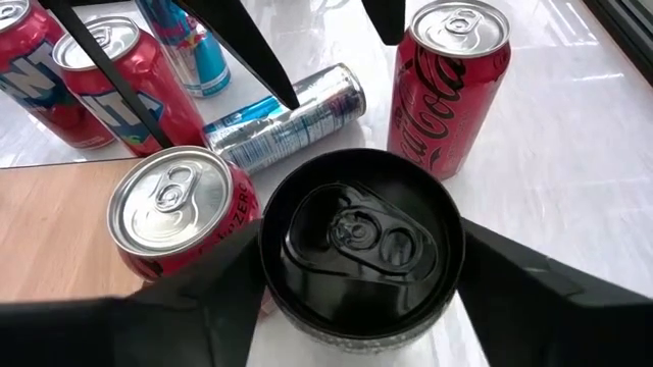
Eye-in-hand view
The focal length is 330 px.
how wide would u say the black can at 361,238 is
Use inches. About 2.2 inches.
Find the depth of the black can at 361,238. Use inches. 3.7 inches or so.
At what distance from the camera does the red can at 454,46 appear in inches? 6.9 inches or so.
